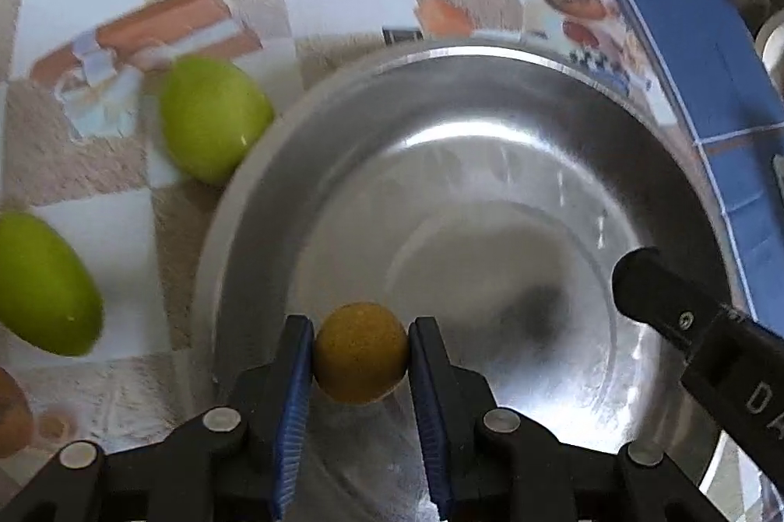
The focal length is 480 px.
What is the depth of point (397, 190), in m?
0.19
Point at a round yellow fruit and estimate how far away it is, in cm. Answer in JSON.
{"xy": [361, 342], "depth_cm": 11.1}
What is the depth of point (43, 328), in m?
0.12
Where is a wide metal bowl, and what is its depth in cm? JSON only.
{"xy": [478, 187], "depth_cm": 19.5}
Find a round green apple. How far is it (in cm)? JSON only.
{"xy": [214, 110], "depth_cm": 14.6}
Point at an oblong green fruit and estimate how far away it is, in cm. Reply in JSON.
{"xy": [33, 279], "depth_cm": 12.0}
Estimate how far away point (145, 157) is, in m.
0.17
